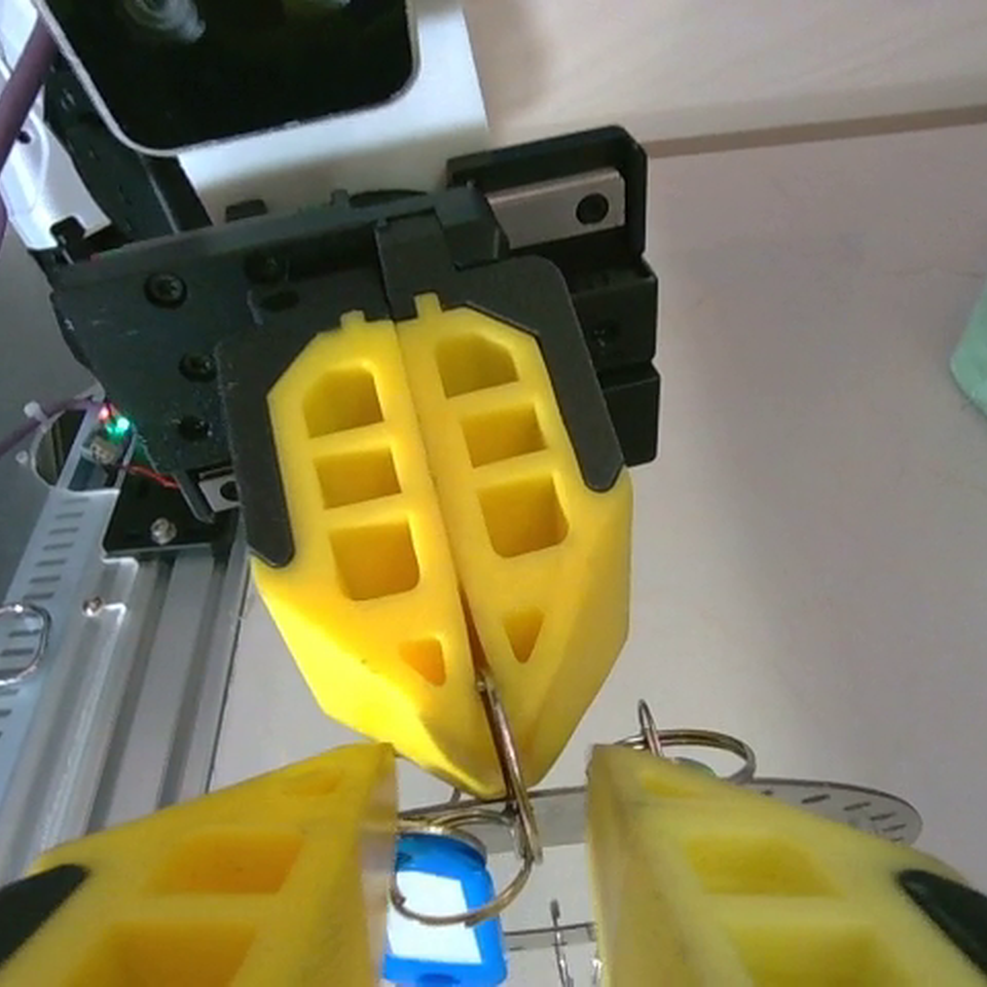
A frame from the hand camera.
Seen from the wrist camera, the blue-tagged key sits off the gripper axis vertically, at 1.0 inches down.
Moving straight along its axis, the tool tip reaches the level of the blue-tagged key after 0.3 inches.
